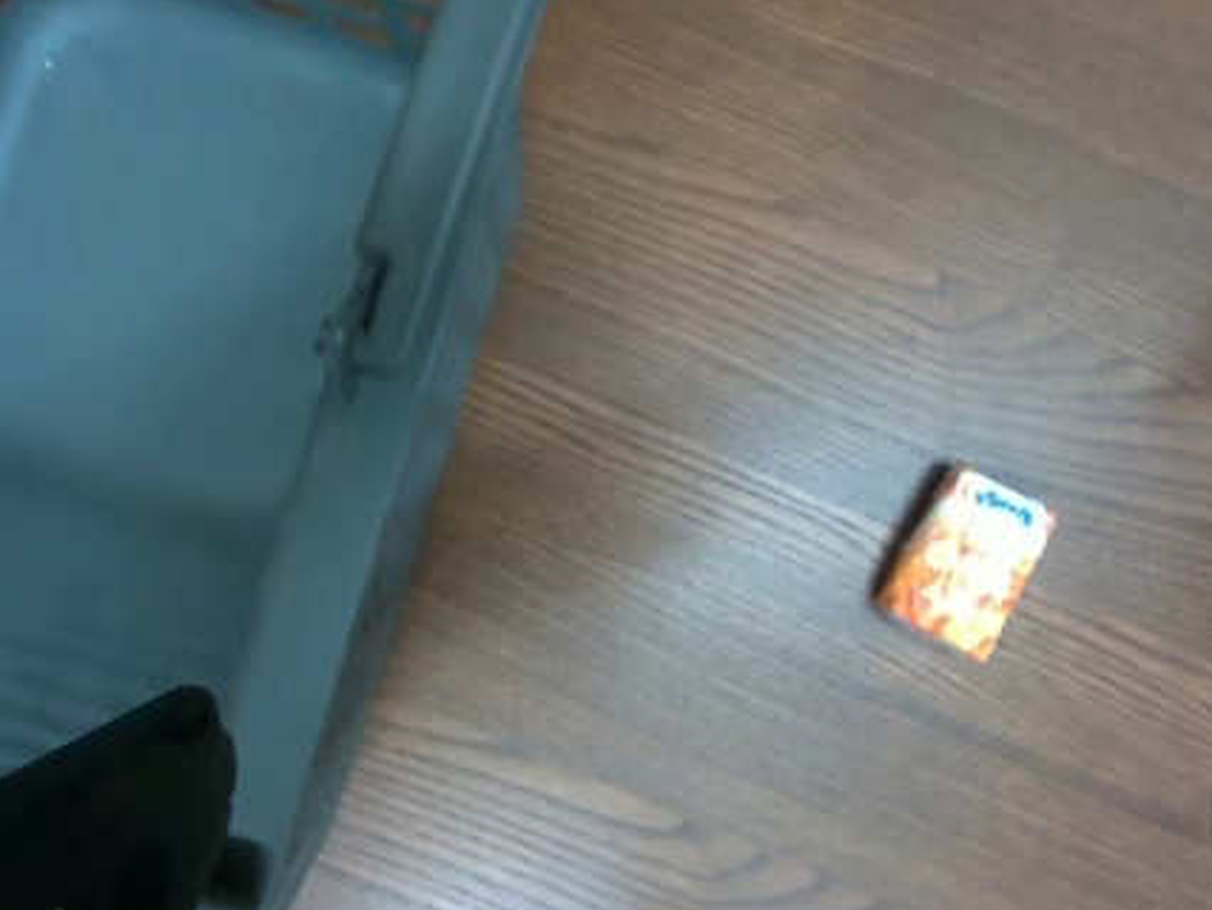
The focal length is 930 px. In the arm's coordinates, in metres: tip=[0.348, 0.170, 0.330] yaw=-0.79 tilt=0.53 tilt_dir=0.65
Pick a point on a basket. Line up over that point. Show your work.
Basket: at (149, 112)
Where the gripper would land: (630, 537)
Gap right in the picture ~ -0.217 m
Gap up in the picture ~ 0.186 m
Picture right, in the arm's axes = (cos(yaw), sin(yaw)) = (cos(-0.79), sin(-0.79)) = (0.704, -0.710)
Picture up, in the arm's axes = (-sin(yaw), cos(yaw)) = (0.710, 0.704)
Move = gap right * picture right + gap up * picture up = -0.217 * (0.704, -0.710) + 0.186 * (0.710, 0.704) = (-0.021, 0.285) m
New position = tip + move = (0.348, 0.170) + (-0.021, 0.285) = (0.327, 0.455) m
Distance to move = sqrt((-0.021)**2 + 0.285**2) = 0.286 m
Already lined up (within 0.02 m)? 0.286 >= 0.02, so no
